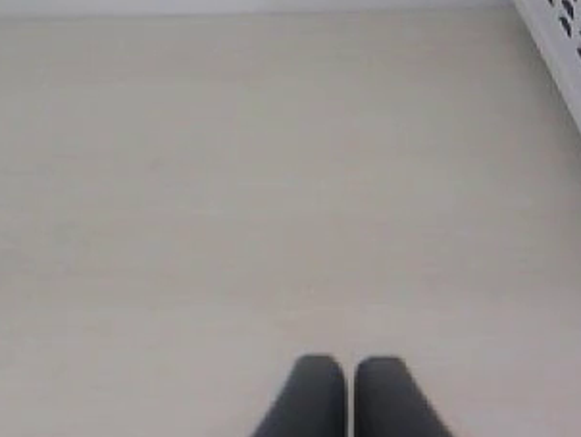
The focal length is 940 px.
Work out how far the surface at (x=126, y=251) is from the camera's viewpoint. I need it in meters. 0.446
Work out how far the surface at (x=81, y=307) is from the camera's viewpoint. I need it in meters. 0.415
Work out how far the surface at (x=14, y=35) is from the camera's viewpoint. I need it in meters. 0.651
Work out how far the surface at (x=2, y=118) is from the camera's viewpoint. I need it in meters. 0.558
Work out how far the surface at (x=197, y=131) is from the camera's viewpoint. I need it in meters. 0.535
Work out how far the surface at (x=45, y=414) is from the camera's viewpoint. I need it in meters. 0.364
